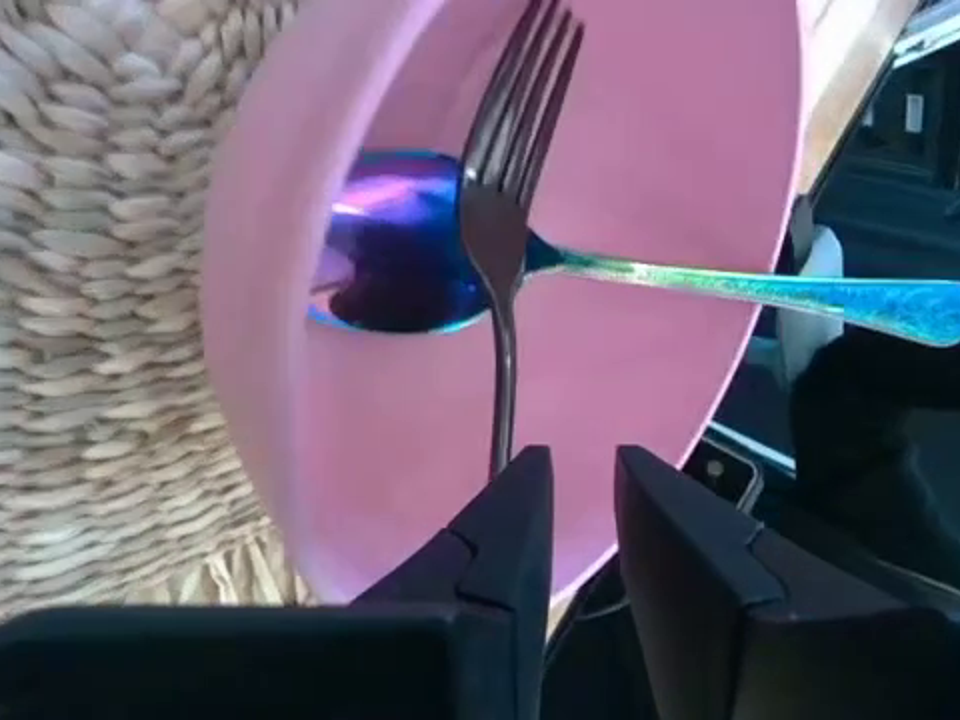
<question>To close the gap between the spoon @ [687, 285] and the fork @ [509, 239] by moving only the spoon @ [687, 285], which way should the arm slide it in the image, left or right?
A. right
B. left</question>
<answer>B. left</answer>
<question>If this photo were flipped vertically, top to bottom, would the fork @ [509, 239] be on the right or left side of the spoon @ [687, 285]?
A. left
B. right</question>
<answer>A. left</answer>
